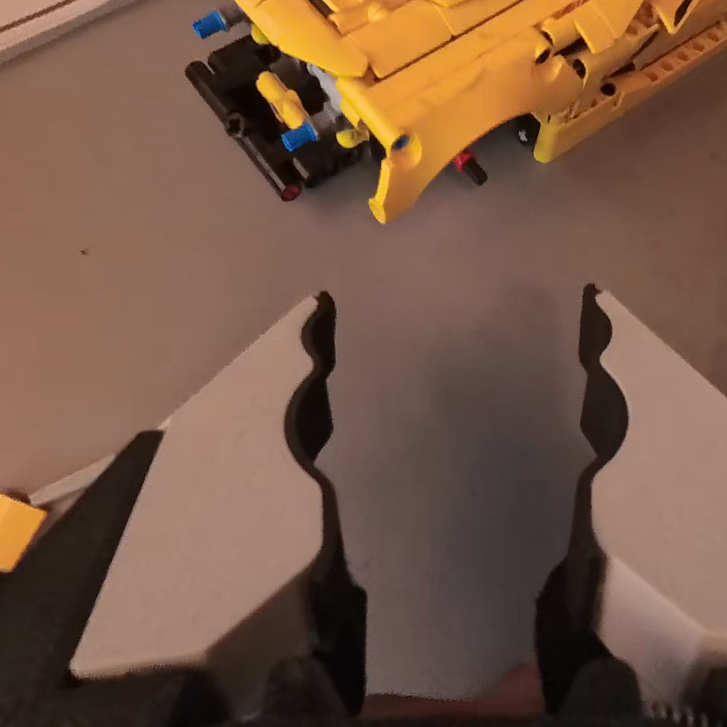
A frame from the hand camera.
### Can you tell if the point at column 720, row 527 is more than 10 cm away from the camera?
no

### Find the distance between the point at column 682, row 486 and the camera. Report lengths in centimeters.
around 7.5 cm

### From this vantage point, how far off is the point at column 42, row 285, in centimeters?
around 19.9 cm

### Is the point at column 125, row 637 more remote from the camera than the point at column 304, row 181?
no

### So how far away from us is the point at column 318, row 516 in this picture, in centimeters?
around 8.0 cm

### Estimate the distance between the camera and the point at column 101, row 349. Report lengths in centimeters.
around 19.1 cm

